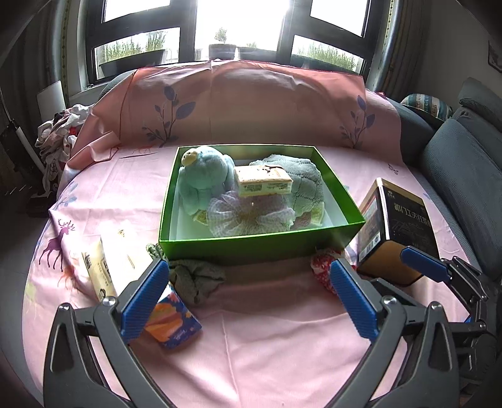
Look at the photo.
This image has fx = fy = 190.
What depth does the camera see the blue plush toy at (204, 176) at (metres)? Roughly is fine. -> 0.27m
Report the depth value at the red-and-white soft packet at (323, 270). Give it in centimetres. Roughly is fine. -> 22cm
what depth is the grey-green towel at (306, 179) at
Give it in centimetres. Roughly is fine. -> 31cm
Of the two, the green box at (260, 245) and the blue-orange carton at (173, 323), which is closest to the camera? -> the blue-orange carton
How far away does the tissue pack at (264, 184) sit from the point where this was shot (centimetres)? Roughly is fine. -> 25cm
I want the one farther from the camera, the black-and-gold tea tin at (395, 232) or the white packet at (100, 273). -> the black-and-gold tea tin
